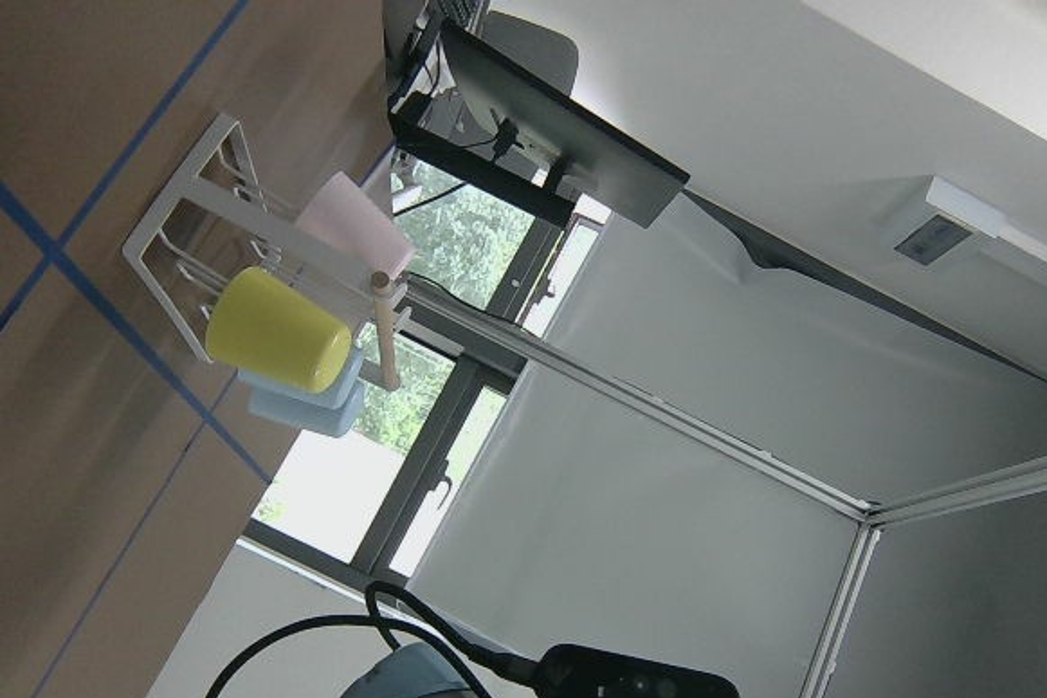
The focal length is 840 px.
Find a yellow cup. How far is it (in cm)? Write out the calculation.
Location: (271, 332)
Edges: (259, 375), (299, 294)
Apparent span = sqrt((299 - 259)^2 + (375 - 294)^2) = 90 px
True span: about 6.5 cm
Distance from the camera = focal length * true span / apparent span = 840 * 6.5 / 90 = 60.7 cm
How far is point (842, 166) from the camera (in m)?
2.560
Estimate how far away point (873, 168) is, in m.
2.515
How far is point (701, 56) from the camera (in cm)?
240.3
